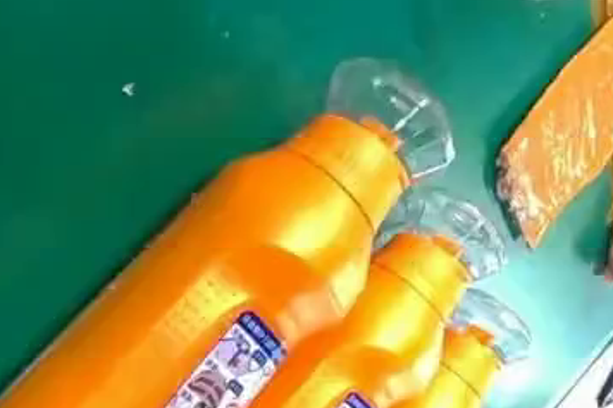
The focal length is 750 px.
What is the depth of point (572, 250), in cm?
60.4
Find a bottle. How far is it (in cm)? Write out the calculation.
Position in the image: (245, 278)
Edge pixels: (169, 225), (292, 346)
Size in pixels = √((292 − 169)² + (346 − 225)²) = 173 px
Actual size ≈ 6.6 cm
Depth = focal length × actual size ÷ size in pixels = 750 × 6.6 ÷ 173 = 28.6 cm
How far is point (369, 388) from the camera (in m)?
0.37
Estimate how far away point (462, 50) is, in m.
0.38
